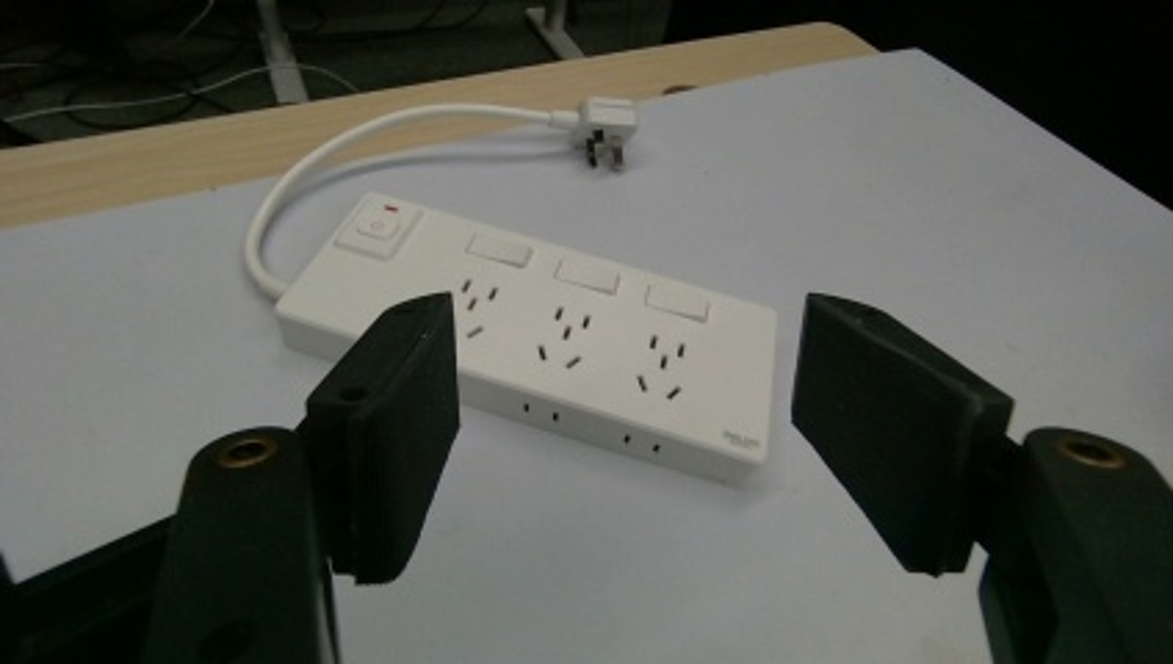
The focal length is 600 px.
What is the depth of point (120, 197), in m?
0.339
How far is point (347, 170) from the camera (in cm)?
34.6
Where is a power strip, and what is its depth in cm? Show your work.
Position in the image: (554, 344)
Endpoints: (309, 265), (770, 403)
Size in the image = √((770 - 309)² + (403 - 265)²) = 481 px
Physical size ≈ 21.1 cm
Depth = focal length · physical size / size in the image = 600 · 21.1 / 481 = 26.3 cm
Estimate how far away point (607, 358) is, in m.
0.256
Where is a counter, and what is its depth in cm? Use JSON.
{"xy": [897, 208], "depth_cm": 39.2}
